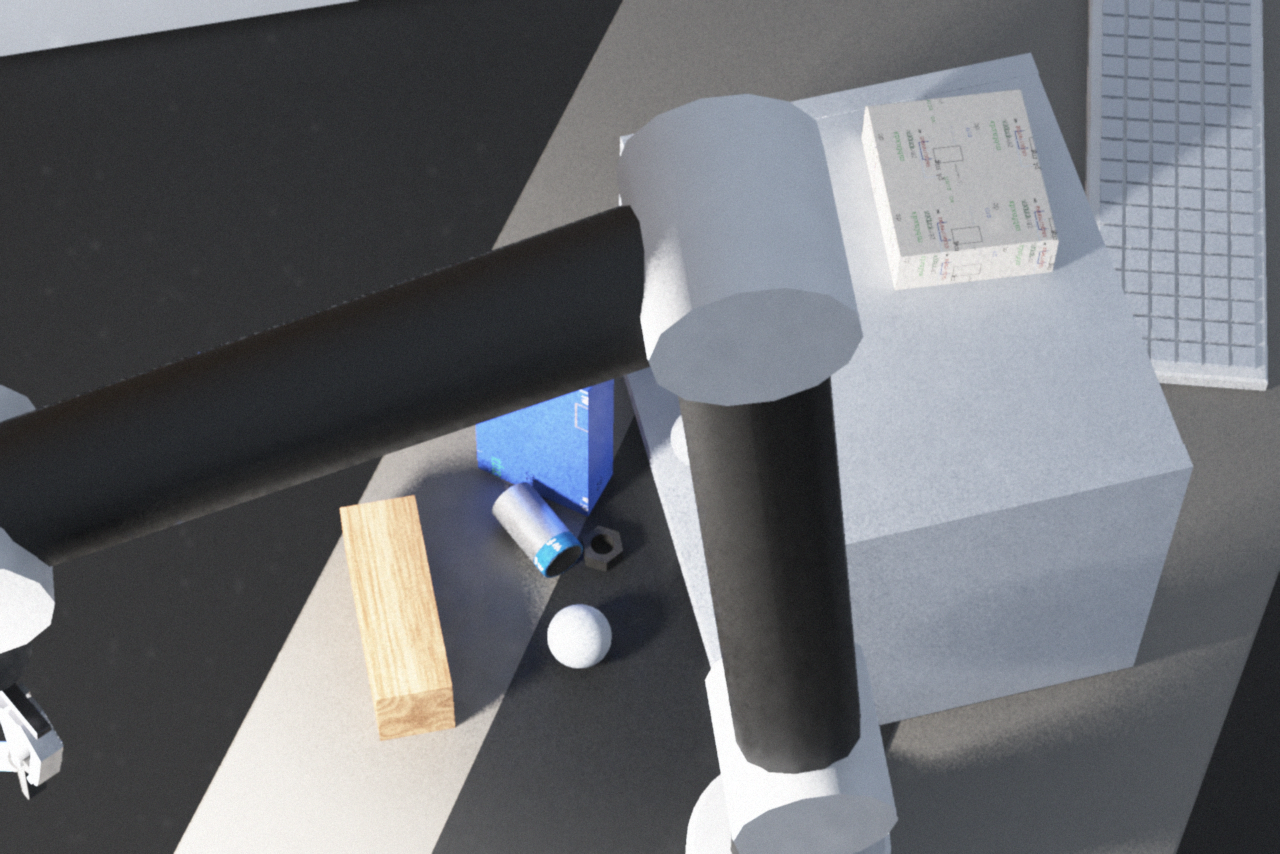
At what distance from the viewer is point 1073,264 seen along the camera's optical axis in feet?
7.188

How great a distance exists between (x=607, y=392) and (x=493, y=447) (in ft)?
0.378

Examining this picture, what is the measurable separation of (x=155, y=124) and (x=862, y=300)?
52.15 inches

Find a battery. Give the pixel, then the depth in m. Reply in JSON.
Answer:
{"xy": [537, 529], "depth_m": 2.360}

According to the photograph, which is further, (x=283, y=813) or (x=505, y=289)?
(x=283, y=813)

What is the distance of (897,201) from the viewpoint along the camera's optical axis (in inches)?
85.39

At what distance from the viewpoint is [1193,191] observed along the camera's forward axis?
2530mm

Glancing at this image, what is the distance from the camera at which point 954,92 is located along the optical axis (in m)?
2.258

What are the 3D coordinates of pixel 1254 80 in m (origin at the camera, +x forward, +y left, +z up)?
(2.585, -0.457, 0.258)

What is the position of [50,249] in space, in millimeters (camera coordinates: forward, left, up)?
(3260, 553, 167)

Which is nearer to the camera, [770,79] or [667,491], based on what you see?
[667,491]

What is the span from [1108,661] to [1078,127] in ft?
1.486

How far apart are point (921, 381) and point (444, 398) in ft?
1.855

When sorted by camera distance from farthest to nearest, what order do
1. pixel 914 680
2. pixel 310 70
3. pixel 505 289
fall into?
pixel 310 70
pixel 914 680
pixel 505 289

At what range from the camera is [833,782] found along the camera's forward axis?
2.057 meters

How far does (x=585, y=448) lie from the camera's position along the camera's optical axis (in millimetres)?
2322

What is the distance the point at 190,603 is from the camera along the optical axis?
3.072 meters

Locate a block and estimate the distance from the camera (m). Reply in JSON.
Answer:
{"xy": [398, 618], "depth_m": 2.292}

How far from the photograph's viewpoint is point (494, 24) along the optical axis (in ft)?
11.158
